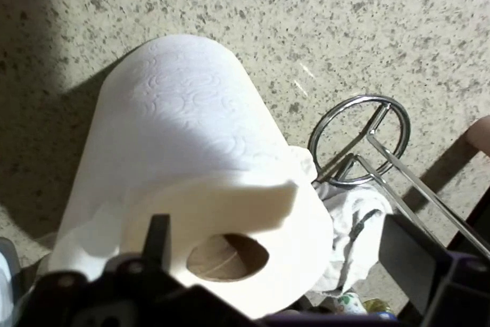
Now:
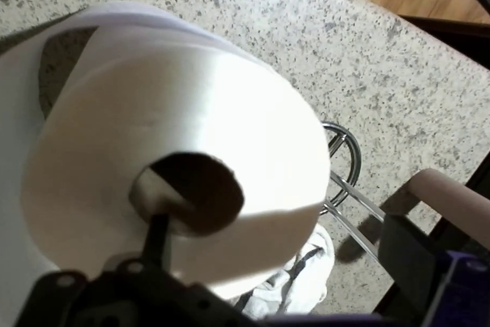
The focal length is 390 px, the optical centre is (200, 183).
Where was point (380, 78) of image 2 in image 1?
[421, 41]
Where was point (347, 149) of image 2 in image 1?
[394, 115]
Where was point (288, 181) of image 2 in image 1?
[297, 241]
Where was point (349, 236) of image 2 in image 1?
[407, 192]
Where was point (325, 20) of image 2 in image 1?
[353, 2]
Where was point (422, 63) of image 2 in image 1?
[466, 16]
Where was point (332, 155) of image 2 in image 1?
[378, 125]
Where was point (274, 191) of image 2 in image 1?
[287, 250]
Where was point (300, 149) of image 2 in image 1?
[301, 222]
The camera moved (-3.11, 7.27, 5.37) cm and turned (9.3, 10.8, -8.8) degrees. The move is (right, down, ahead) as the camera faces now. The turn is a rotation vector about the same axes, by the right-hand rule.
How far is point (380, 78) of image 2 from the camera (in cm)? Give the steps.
Match in image 1: (421, 41)
Lens distortion: small
With the camera's turn undone = (421, 41) rotated by (-9.3, -10.8, 8.8) degrees = (338, 143)
Disparity in y = 143 - 78 = 65 px
Pixels from centre = 143 - 183 = -40 px
Depth = (focal length × move down - pixels from centre × move ahead) / disparity = (390 × 7.27 - (-40) × 5.37) / 65 = (2835.3 - (-214.8)) / 65 = 3050.1 / 65 = 46.9 cm
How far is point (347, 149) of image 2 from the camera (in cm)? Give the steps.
Match in image 1: (394, 115)
Lens distortion: small
With the camera's turn undone = (394, 115) rotated by (-9.3, -10.8, 8.8) degrees = (311, 204)
Disparity in y = 204 - 149 = 55 px
Pixels from centre = 204 - 183 = 21 px
Depth = (focal length × move down - pixels from centre × move ahead) / disparity = (390 × 7.27 - 21 × 5.37) / 55 = (2835.3 - 112.77) / 55 = 2722.53 / 55 = 49.5 cm
